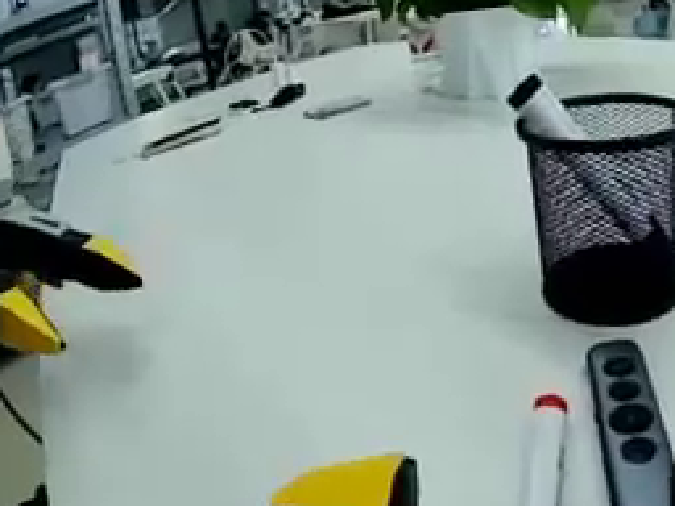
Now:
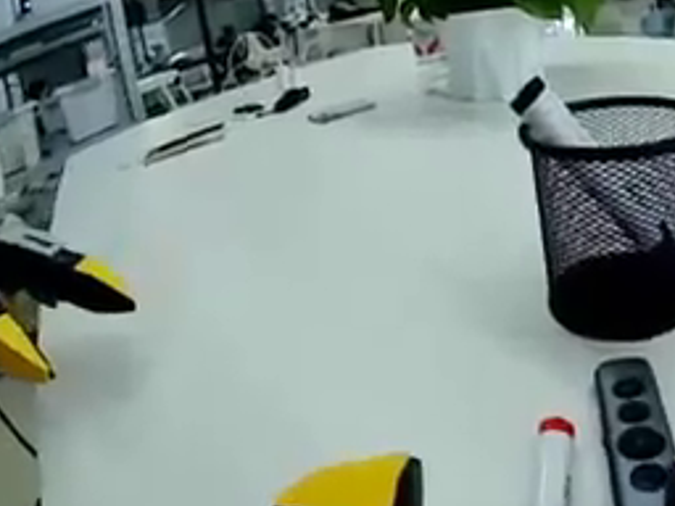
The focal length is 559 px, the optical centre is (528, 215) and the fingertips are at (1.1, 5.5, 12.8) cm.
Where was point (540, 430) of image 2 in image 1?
[534, 407]
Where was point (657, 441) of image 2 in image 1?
[647, 417]
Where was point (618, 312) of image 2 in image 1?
[609, 299]
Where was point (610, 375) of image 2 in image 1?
[601, 356]
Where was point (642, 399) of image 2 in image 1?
[631, 378]
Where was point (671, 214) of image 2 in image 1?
[660, 205]
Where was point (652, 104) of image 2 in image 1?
[643, 101]
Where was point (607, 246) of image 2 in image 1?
[599, 234]
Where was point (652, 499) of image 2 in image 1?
[644, 474]
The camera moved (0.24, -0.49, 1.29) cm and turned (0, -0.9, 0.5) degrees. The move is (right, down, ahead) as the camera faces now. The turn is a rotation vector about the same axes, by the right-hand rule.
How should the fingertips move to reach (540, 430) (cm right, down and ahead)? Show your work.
In image 1: (534, 407)
Lens distortion: too large to triangulate
Estimated depth: about 19.7 cm
Right of the camera: about 0.4 cm
Down from the camera: about 8.0 cm
Offset = (right, down, depth) - fingertips = (0.4, 8.0, 19.7) - (1.1, 5.5, 12.8) = (-0.7, 2.5, 6.9) cm
Between the fingers? no
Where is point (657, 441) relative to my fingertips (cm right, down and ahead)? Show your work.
In image 1: (647, 417)
Lens distortion: too large to triangulate
Estimated depth: about 18.3 cm
Right of the camera: about 4.6 cm
Down from the camera: about 8.0 cm
Offset = (right, down, depth) - fingertips = (4.6, 8.0, 18.3) - (1.1, 5.5, 12.8) = (3.5, 2.5, 5.5) cm
Between the fingers? no
